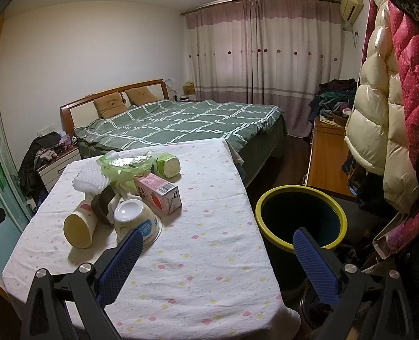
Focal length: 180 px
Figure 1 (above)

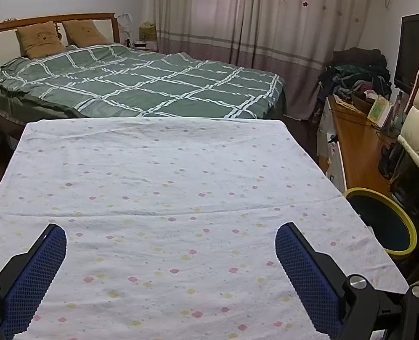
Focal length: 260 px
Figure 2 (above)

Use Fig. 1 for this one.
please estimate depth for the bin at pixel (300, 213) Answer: 47.2 cm.
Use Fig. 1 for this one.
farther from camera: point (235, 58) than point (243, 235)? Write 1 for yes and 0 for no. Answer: 1
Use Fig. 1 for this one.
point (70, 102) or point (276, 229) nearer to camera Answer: Point (276, 229).
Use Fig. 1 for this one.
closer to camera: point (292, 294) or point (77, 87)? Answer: Point (292, 294).
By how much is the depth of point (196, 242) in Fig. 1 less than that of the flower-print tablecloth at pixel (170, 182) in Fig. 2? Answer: 14.4 cm.
